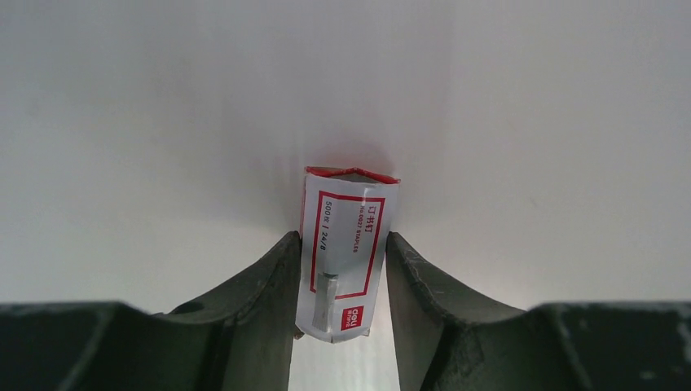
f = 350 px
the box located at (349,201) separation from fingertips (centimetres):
2.9
